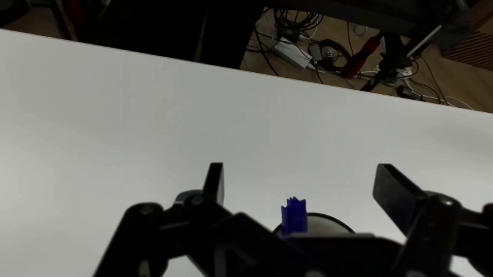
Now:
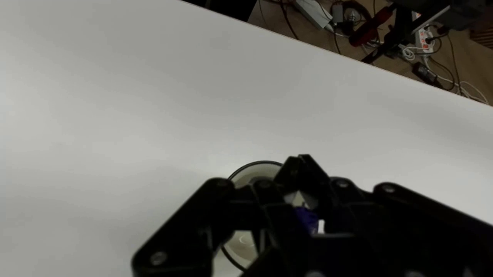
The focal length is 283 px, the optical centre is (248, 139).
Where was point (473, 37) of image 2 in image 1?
[445, 55]
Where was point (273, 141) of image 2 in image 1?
[294, 187]
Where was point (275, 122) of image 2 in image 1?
[293, 166]
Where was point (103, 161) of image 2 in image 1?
hidden
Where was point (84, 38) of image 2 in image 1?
[79, 110]
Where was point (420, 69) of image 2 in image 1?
[404, 91]
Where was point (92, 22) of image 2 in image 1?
[86, 93]
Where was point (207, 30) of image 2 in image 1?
[205, 83]
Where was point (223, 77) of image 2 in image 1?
[229, 128]
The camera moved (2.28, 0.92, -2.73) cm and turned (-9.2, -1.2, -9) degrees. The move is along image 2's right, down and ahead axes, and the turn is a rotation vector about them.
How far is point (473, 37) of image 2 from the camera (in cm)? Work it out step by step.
In image 1: (445, 55)
Lens distortion: small
Without the rotation = (445, 55) rotated by (9.2, 1.2, 9) degrees = (480, 37)
Disparity in x = 480 - 473 = 7 px, too small to triangulate
Depth: about 175.8 cm
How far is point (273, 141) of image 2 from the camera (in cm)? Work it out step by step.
In image 1: (294, 187)
Lens distortion: small
Without the rotation = (294, 187) rotated by (9.2, 1.2, 9) degrees = (295, 148)
Disparity in x = 295 - 273 = 22 px
Pixels from centre = 295 - 248 = 47 px
Depth = (focal length * move right - pixels from centre * move ahead) / disparity = (283 * 2.28 - 47 * (-2.73)) / 22 = (645.24 - (-128.31)) / 22 = 773.55 / 22 = 35.2 cm
